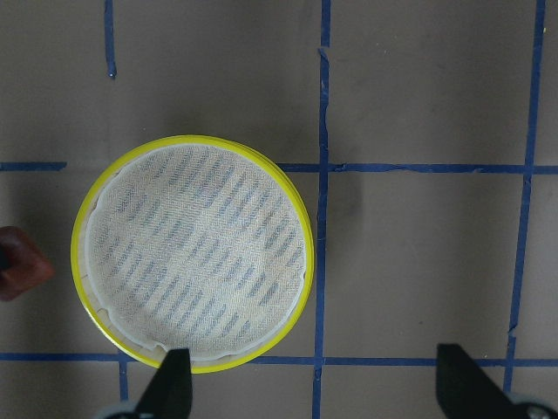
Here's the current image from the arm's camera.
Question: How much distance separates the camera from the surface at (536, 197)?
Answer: Somewhere near 18.5 inches.

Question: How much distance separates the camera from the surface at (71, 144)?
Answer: Somewhere near 18.3 inches.

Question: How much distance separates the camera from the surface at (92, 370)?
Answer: Somewhere near 19.9 inches.

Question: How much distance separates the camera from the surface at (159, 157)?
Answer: Somewhere near 14.8 inches.

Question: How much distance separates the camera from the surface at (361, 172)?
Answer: Somewhere near 18.4 inches.

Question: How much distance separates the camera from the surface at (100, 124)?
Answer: Somewhere near 18.2 inches.

